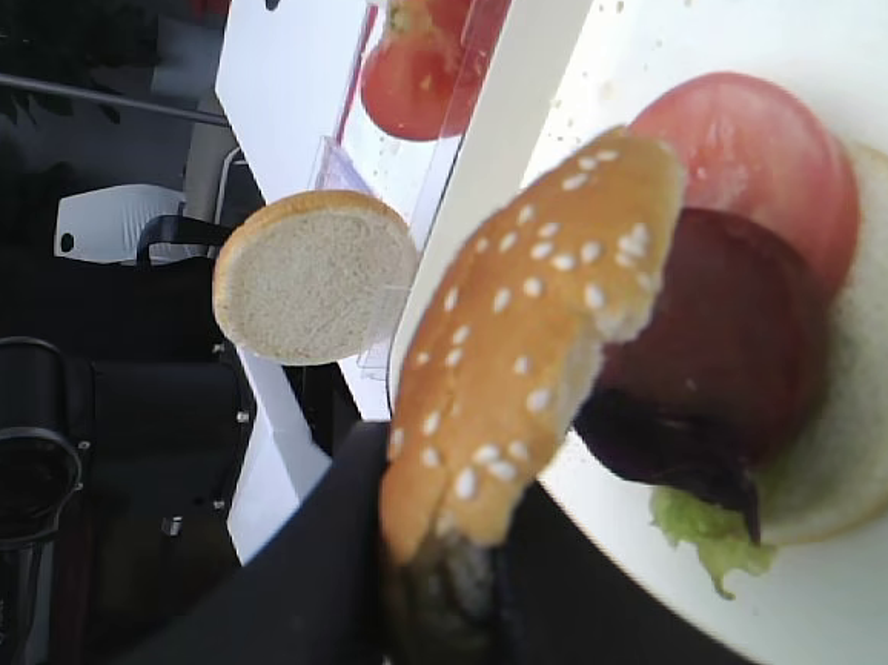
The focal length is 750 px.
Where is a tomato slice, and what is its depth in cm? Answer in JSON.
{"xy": [750, 160], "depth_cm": 15.5}
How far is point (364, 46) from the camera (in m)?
0.411
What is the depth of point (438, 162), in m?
0.269
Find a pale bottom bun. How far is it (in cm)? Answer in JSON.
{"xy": [879, 403], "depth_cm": 14.0}
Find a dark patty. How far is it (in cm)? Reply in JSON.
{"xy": [727, 334], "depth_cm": 14.8}
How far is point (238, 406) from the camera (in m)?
0.459
